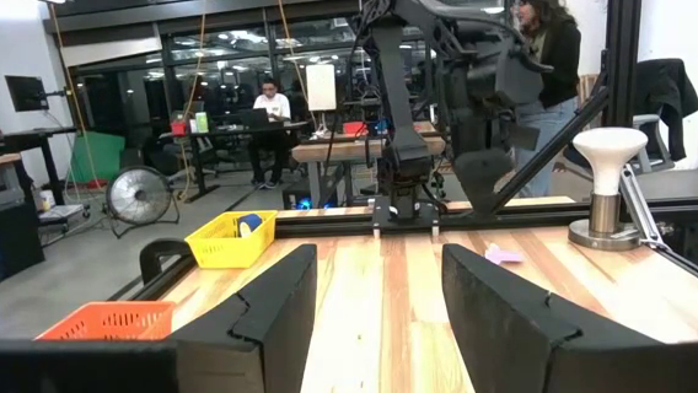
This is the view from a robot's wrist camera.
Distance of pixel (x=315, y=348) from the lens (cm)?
43.3 centimeters from the camera.
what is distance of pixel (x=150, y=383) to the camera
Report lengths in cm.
3.6 centimeters, roughly.
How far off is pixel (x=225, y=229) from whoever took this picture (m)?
Maybe 0.742 meters.
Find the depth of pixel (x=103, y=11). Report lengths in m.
Approximately 4.581 meters.
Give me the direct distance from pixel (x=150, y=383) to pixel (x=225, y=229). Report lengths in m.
~0.739 meters
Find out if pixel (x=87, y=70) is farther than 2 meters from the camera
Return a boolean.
true
